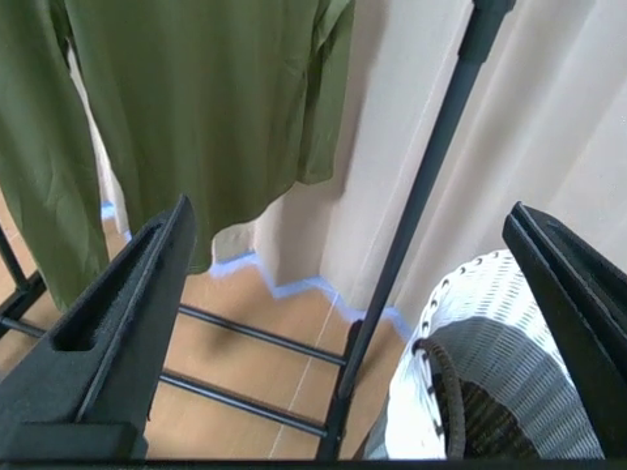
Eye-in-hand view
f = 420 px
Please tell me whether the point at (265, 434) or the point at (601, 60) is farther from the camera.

the point at (265, 434)

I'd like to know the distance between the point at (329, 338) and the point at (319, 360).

6 cm

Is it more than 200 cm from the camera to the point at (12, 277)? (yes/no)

no

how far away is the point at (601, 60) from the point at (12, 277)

111 cm

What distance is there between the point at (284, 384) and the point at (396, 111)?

59 cm

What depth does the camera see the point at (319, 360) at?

94 cm

